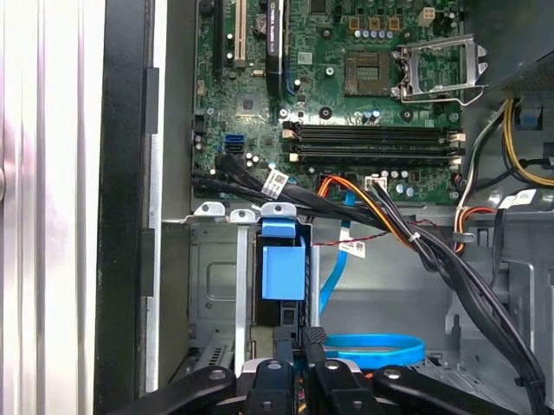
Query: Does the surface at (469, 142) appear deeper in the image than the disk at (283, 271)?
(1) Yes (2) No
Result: 1
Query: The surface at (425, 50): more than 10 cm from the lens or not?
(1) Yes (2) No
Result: 1
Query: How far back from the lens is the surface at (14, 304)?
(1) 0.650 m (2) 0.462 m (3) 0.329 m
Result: 3
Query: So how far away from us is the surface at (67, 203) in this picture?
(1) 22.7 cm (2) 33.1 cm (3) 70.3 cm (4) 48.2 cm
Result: 2
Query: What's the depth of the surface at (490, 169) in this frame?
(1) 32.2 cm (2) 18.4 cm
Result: 1
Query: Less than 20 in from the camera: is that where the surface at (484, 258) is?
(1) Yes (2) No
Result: 1
